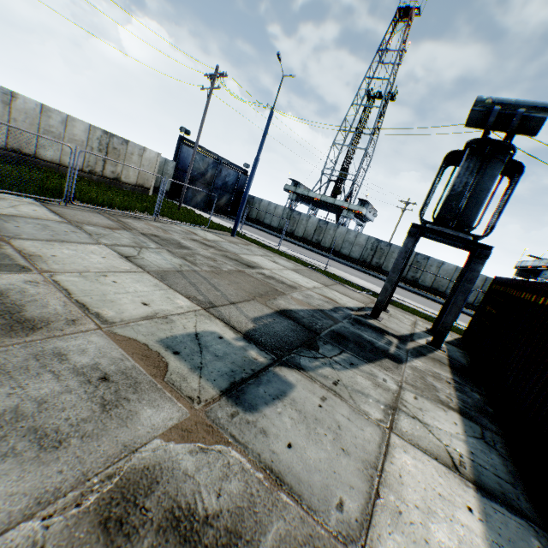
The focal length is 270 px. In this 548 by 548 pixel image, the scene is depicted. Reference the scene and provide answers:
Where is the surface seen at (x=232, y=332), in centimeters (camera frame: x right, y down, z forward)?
(-80, 113, 527)

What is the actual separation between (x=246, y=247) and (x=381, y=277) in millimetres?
16056

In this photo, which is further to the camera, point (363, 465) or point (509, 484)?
point (509, 484)

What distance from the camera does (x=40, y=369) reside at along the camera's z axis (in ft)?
9.71

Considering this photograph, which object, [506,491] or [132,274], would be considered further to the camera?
[132,274]

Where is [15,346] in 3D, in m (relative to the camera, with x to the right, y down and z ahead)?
(-2.96, 0.83, 3.14)

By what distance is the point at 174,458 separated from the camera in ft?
8.31

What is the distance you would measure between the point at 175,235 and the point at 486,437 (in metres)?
11.6

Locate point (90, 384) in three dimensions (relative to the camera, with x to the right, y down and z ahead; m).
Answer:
(-2.00, 1.21, 2.99)

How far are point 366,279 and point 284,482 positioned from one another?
21033 mm

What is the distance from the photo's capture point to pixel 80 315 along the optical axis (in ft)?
13.5

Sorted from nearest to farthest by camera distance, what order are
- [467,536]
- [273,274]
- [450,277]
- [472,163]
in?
1. [467,536]
2. [472,163]
3. [273,274]
4. [450,277]

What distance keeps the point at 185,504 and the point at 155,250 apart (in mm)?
7695

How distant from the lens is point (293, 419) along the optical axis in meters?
3.57

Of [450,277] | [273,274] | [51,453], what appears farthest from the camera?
[450,277]

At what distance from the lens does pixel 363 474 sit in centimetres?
311

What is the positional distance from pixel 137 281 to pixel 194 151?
50.5ft

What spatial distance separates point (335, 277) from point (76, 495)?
14900 mm

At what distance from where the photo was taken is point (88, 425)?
8.38 feet

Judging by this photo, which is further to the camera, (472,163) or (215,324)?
(472,163)

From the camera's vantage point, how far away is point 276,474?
108 inches

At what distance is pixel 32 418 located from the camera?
2.44 m

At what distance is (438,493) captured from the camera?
3.22 m
